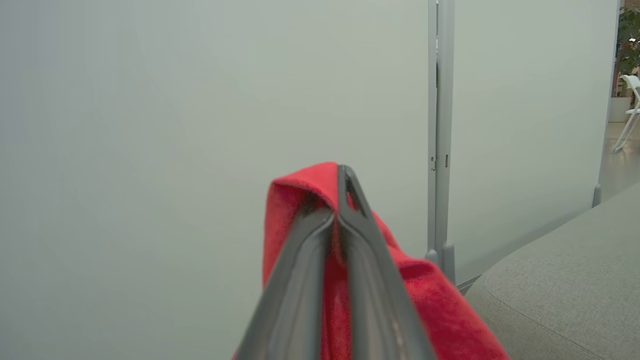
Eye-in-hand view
[request] I need to know which is nearer the camera, the spot at (202, 99) or the spot at (582, 104).
A: the spot at (582, 104)
B: the spot at (202, 99)
[reply] B
[request] I need to know which is nearer the camera, the spot at (540, 111) or the spot at (118, 356).
A: the spot at (118, 356)
B: the spot at (540, 111)
[reply] A
[request] What's the camera's distance to the spot at (214, 134)?
A: 0.71 metres
B: 1.02 metres
C: 0.50 metres
[reply] C
[request] Is the camera more than 0.4 metres away from the spot at (150, 314)?
A: Yes
B: No
[reply] A
[request] Find the depth of the spot at (186, 196).
A: 0.91 metres
B: 1.62 metres
C: 0.51 metres
D: 0.28 metres
[reply] C
